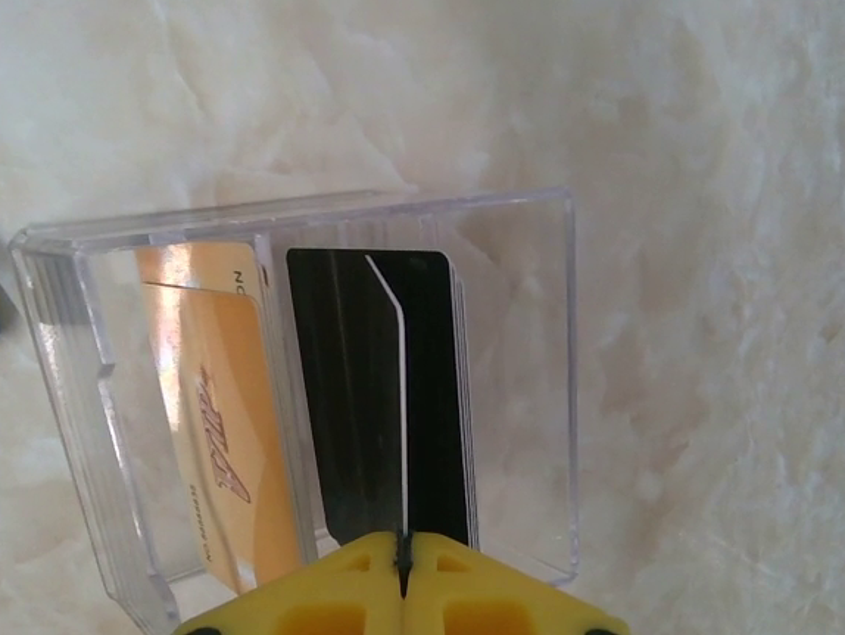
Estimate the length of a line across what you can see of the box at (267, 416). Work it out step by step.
Real size ≈ 17.2 cm
Edges: (62, 438), (575, 384)
Size in pixels = √((575 − 62)² + (438 − 384)²) = 516 px
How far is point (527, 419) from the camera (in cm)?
21.7
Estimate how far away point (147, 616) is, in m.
0.172
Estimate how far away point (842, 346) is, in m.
0.295
